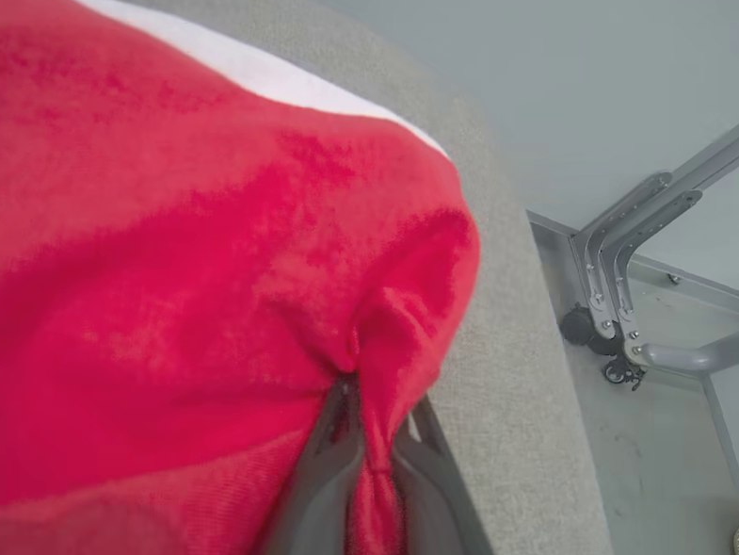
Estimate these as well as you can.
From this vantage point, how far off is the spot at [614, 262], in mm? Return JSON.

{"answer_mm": 803}

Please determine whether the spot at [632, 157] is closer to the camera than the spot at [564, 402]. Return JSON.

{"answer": false}

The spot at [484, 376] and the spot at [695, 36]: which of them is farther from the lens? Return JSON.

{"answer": "spot at [695, 36]"}

